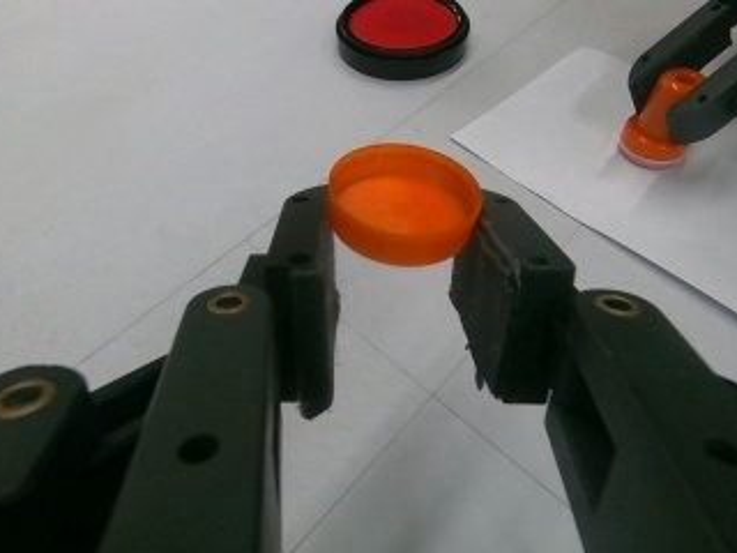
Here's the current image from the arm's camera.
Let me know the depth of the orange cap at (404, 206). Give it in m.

The camera is 0.108 metres from the orange cap at (404, 206).

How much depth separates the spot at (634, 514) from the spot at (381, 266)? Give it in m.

0.120 metres, approximately.

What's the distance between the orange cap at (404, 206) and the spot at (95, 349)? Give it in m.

Around 0.117 metres, point to point.

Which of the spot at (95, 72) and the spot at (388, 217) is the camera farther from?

The spot at (95, 72) is further.

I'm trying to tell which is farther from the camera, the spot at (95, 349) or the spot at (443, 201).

Looks like the spot at (95, 349).

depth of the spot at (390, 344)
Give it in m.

Around 0.161 metres.

